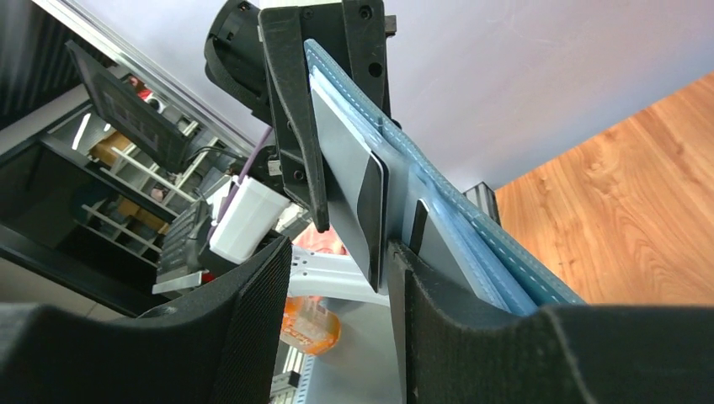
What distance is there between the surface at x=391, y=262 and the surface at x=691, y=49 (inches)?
26 inches.
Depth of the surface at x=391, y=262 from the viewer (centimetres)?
14 centimetres.
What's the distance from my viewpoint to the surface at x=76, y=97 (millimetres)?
4087 millimetres.
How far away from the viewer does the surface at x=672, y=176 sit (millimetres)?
455 millimetres.
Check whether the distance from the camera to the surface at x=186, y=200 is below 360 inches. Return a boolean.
True
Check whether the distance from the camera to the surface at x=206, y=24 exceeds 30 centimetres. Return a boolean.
True
